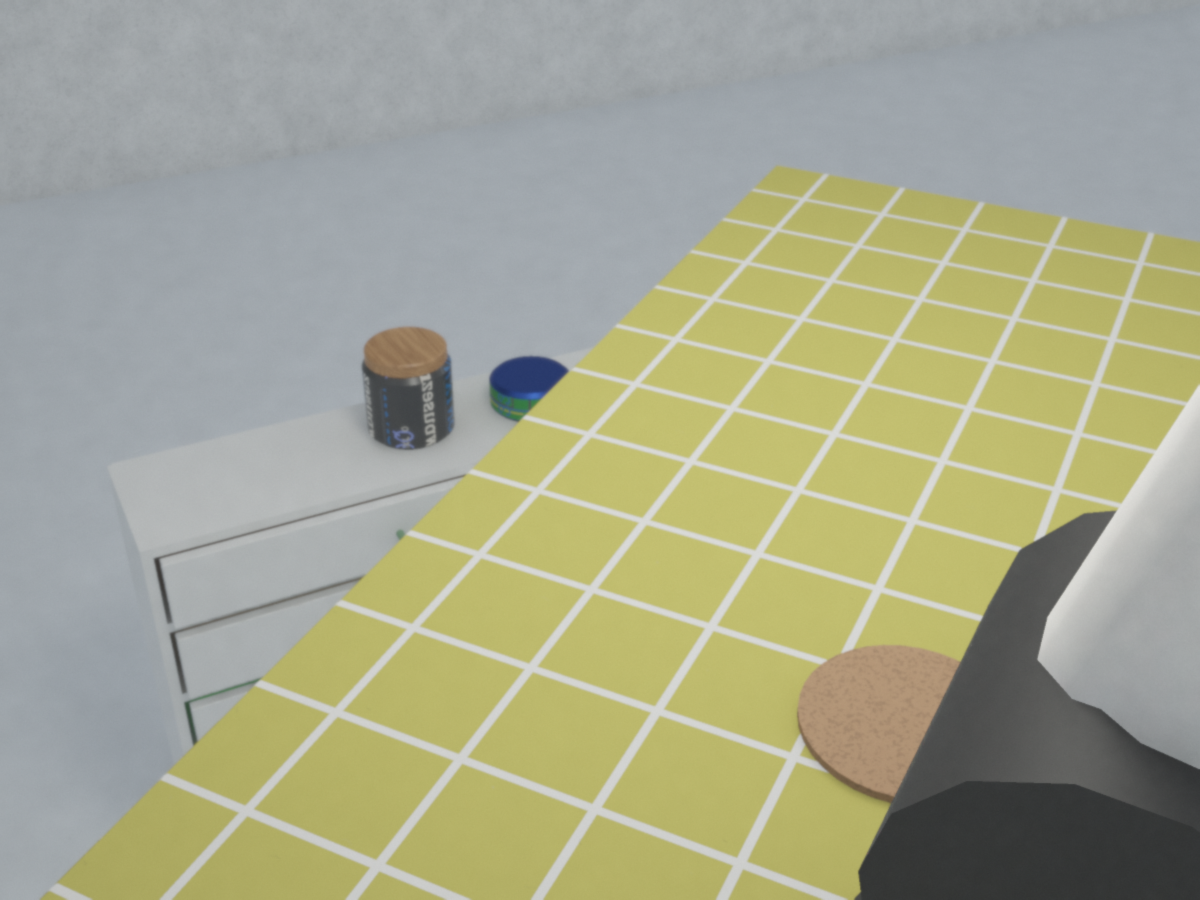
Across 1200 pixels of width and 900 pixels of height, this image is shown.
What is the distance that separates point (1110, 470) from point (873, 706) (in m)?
0.233

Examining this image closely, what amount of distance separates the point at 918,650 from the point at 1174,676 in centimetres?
29.9

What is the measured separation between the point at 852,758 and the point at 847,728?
0.016m

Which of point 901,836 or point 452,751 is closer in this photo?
point 901,836

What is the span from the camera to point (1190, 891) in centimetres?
29.6

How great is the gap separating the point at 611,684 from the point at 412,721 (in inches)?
3.27

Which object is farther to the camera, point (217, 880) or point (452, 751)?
point (452, 751)

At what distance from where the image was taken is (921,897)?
337mm

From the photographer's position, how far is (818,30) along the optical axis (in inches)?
146.02

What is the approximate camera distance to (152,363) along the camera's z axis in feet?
7.928

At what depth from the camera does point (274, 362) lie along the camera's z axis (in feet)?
7.947

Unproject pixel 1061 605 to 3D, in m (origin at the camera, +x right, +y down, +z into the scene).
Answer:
(0.114, 0.038, 0.346)

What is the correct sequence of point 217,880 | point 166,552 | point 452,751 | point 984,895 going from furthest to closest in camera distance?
point 166,552
point 452,751
point 217,880
point 984,895

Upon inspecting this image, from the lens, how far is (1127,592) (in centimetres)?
30.8

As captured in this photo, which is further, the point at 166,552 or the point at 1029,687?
the point at 166,552

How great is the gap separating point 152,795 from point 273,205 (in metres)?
2.593

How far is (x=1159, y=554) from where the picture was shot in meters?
0.299

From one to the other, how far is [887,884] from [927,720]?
227 millimetres

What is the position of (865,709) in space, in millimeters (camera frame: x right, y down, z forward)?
(107, 105, 564)

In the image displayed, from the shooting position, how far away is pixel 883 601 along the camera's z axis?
627 millimetres

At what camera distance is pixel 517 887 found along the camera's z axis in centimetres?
49.4

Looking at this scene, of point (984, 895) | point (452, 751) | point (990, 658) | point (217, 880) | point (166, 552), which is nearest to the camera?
point (984, 895)

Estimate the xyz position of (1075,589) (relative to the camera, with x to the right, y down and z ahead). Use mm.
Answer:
(115, 34, 338)
